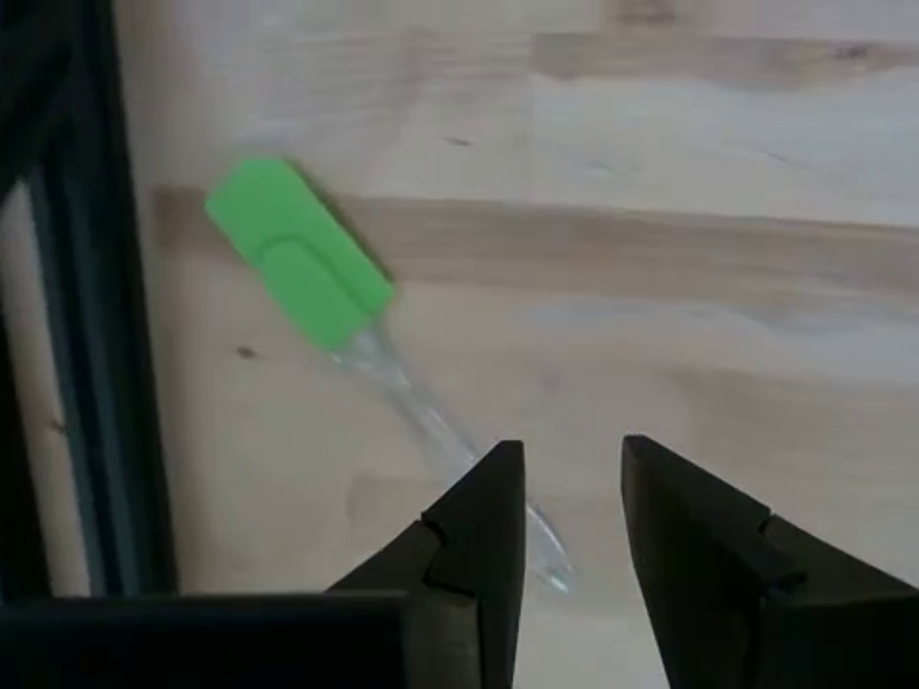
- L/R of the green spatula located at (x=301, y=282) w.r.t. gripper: left
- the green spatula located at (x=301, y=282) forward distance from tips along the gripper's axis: 0.11 m
